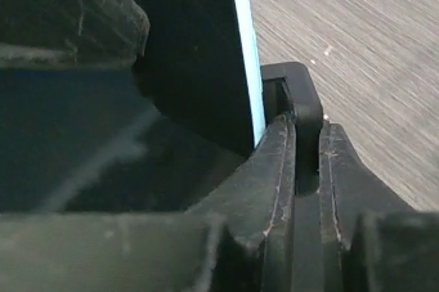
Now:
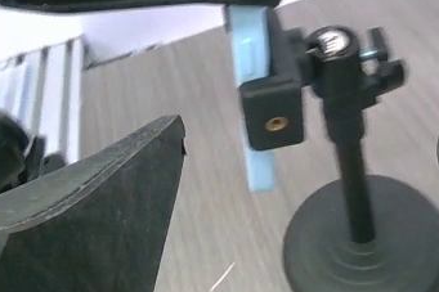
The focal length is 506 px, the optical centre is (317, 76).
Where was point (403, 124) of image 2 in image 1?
hidden
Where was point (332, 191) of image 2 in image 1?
hidden
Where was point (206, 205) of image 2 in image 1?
hidden
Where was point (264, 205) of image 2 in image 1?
hidden
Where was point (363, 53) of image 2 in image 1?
moved
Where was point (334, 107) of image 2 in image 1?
moved
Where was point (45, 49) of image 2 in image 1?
out of view
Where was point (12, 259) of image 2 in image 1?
on the gripper
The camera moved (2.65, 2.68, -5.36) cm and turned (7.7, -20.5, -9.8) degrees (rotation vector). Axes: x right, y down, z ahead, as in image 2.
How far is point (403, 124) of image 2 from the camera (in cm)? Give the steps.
In image 1: hidden, so can't triangulate
Estimated depth ≈ 42.6 cm
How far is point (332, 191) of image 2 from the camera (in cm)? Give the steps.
In image 1: hidden, so can't triangulate
Estimated depth ≈ 36.6 cm
